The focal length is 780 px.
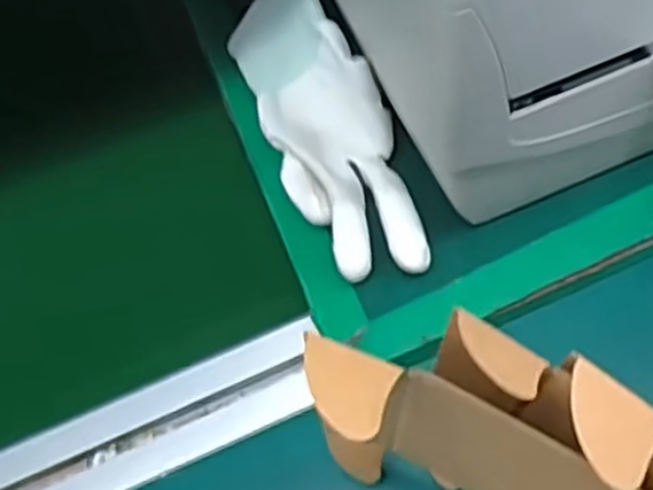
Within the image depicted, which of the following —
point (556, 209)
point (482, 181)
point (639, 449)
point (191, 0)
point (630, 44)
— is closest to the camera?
point (639, 449)

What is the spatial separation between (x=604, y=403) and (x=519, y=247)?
18.7 cm

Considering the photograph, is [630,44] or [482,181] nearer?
[630,44]

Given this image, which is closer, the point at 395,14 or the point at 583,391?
the point at 583,391

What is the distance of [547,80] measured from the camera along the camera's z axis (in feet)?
0.92

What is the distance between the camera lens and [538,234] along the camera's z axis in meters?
0.35

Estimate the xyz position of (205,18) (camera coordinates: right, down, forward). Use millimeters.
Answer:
(-68, -130, 448)

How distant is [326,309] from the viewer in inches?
13.57

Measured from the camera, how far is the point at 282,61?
39.0cm

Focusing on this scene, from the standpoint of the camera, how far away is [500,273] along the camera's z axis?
0.34m

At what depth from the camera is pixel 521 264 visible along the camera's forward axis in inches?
13.60

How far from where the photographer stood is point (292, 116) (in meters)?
0.38

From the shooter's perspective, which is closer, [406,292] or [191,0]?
[406,292]

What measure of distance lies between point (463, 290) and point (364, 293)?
4.3 cm

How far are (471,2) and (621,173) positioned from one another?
151mm

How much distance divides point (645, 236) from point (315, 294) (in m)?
0.15

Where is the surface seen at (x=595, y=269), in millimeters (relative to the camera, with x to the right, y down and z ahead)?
(118, 10, 334)

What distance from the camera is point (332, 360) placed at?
0.593 ft

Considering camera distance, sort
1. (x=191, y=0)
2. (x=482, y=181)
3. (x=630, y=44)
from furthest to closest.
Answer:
(x=191, y=0) > (x=482, y=181) > (x=630, y=44)

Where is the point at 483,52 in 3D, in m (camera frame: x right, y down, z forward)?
(0.053, -0.065, 0.255)

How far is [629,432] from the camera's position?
16.5 centimetres

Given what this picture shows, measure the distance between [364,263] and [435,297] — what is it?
0.113 feet
